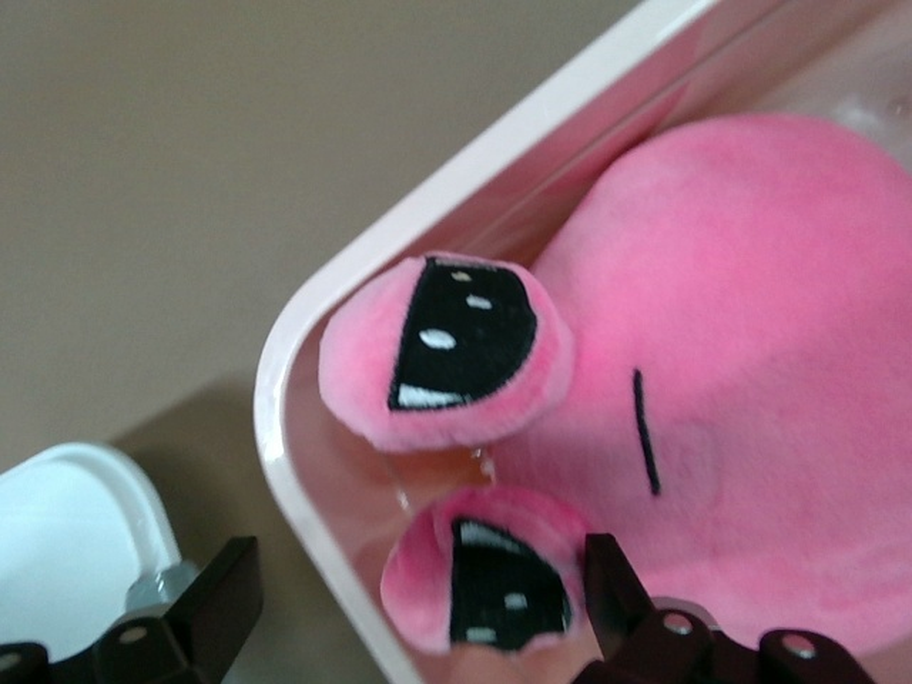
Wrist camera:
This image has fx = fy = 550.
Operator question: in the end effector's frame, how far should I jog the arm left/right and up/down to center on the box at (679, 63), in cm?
7.3 centimetres to the right and 14.0 centimetres up
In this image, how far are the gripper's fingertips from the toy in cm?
9.6 centimetres
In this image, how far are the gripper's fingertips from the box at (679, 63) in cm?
15.8 centimetres
